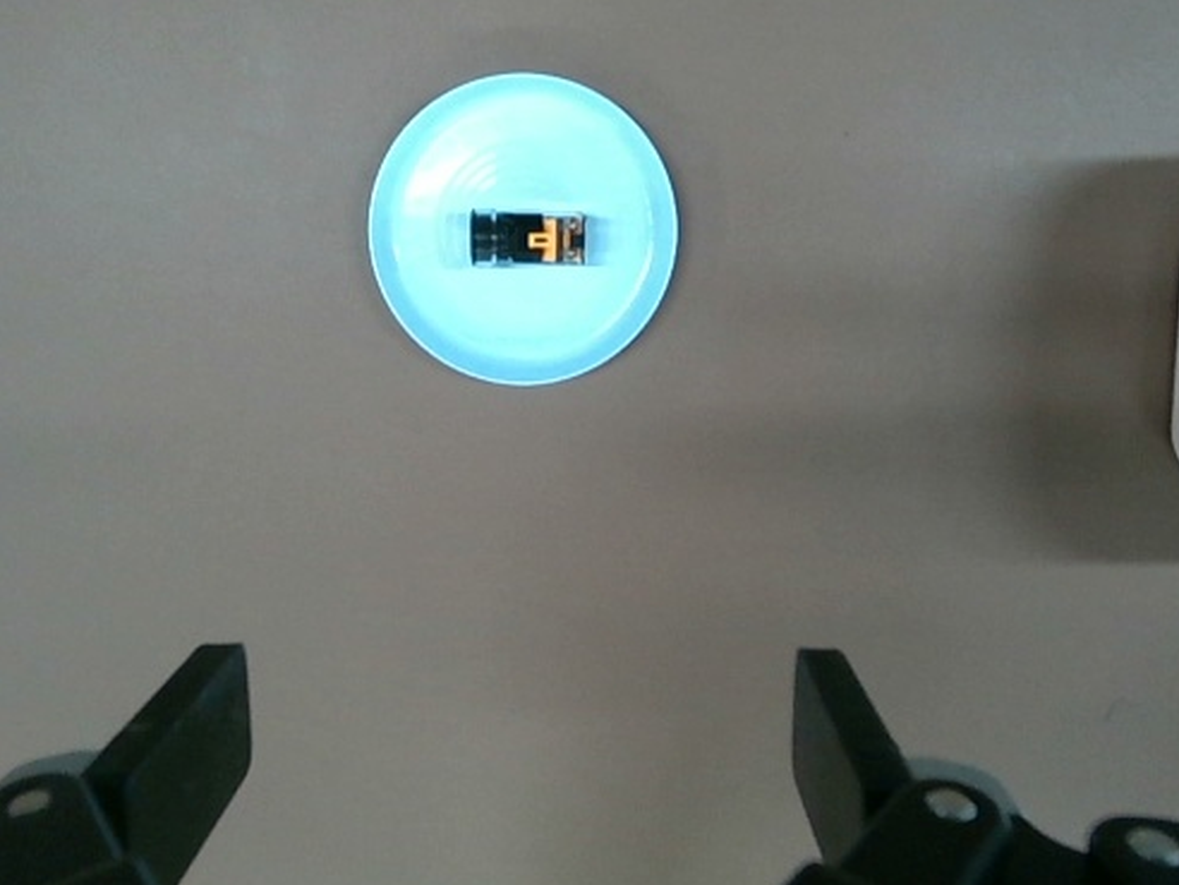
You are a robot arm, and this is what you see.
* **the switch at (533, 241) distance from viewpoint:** 53.9 cm
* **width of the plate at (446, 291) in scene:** 18.7 cm
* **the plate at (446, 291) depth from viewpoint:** 57.7 cm
